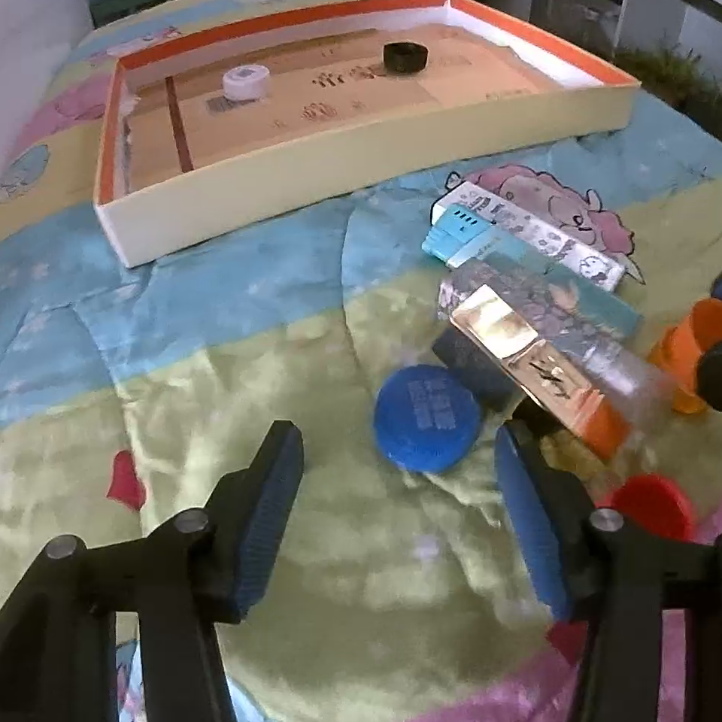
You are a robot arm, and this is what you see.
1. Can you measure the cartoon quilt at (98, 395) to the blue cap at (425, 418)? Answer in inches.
Around 4.3 in
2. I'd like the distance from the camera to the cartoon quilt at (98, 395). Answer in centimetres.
Around 13.1 cm
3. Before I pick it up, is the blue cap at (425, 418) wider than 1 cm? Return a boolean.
True
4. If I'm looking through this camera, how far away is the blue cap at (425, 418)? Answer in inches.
Around 4.8 in
